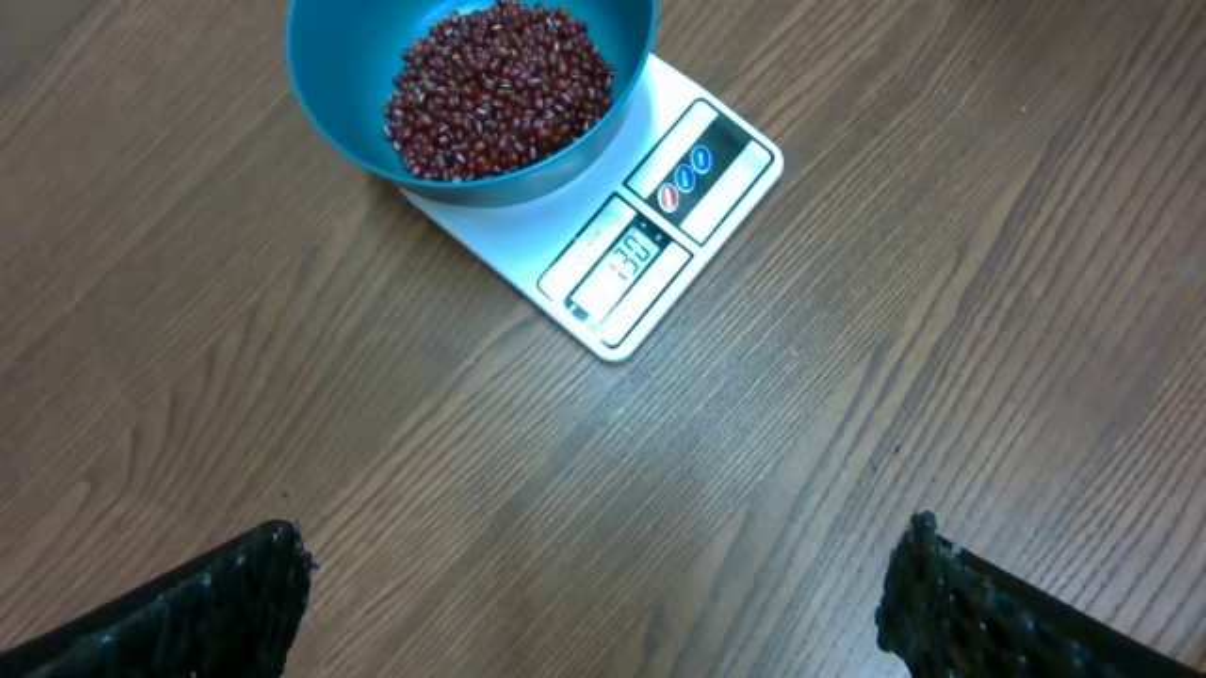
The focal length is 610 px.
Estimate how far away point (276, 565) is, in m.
0.088
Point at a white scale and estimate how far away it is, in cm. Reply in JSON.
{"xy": [600, 247], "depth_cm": 32.7}
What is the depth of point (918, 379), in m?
0.321
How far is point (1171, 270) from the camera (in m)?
0.322
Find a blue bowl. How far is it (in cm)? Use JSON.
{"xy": [349, 36], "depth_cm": 30.2}
